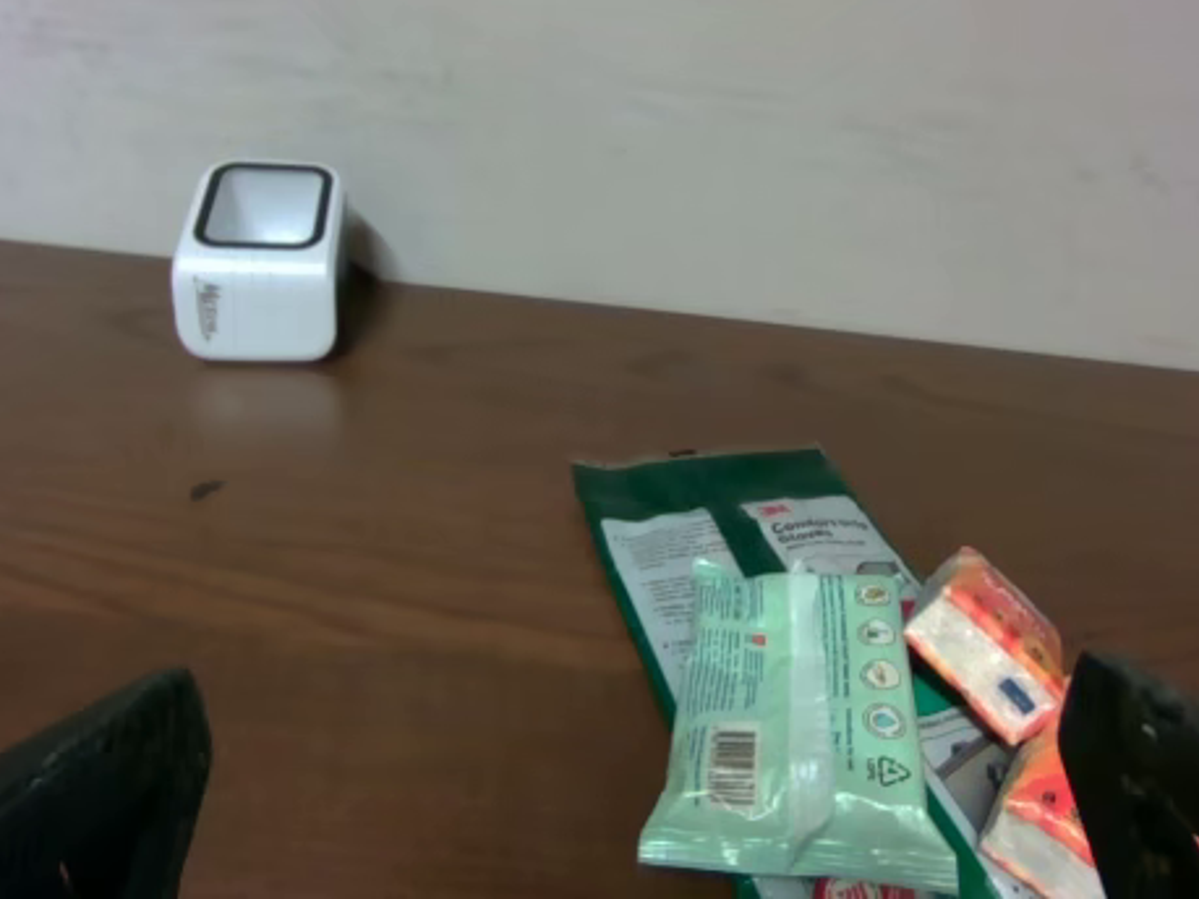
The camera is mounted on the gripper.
- How far should the jaws open to grab the white barcode scanner in centimeters? Return JSON.
- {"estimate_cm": 9.1}
- how far between the white barcode scanner seen at <257, 254> and the dark green package seen at <751, 510>
In centimeters, please. Return JSON.
- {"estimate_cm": 30.7}
- Is it the white barcode scanner or the pale green wipes pack that's farther from the camera? Return JSON.
- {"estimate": "white barcode scanner"}
